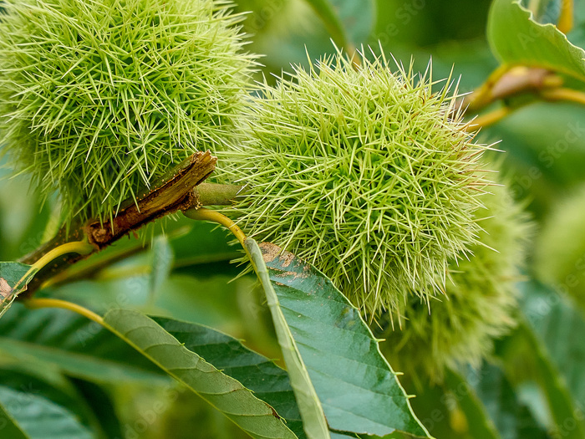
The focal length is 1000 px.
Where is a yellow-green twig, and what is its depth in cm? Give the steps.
Location: (61, 252)
Edges: (32, 265), (89, 243)
Apparent size = √((89 − 32)² + (265 − 243)²) = 61 px
Physical size ≈ 1.4 cm
Depth = focal length × physical size ÷ apparent size = 1000 × 1.4 ÷ 61 = 23.0 cm
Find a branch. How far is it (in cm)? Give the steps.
Location: (127, 217)
Edges: (25, 293), (216, 162)
Apparent size = √((216 − 25)² + (293 − 162)²) = 232 px
Physical size ≈ 5.1 cm
Depth = focal length × physical size ÷ apparent size = 1000 × 5.1 ÷ 232 = 22.0 cm
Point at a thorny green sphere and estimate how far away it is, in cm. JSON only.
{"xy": [109, 70], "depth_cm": 21.6}
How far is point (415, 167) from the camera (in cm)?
21.7
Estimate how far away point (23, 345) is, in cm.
28.7
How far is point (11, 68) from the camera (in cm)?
22.8
